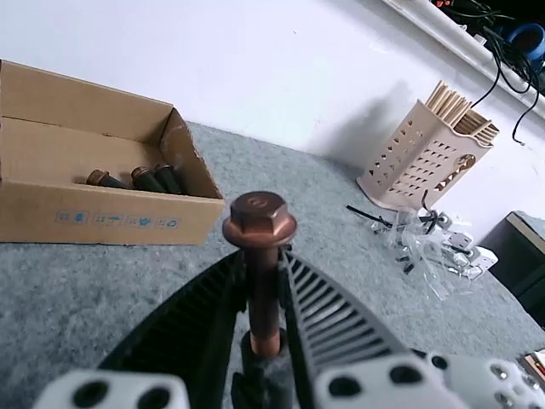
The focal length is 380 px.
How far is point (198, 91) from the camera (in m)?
0.479
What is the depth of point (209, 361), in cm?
8.8
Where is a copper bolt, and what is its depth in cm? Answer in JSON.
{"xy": [261, 223], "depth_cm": 11.2}
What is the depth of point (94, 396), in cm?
7.2
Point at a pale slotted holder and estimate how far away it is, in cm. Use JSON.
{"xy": [427, 149], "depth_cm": 55.4}
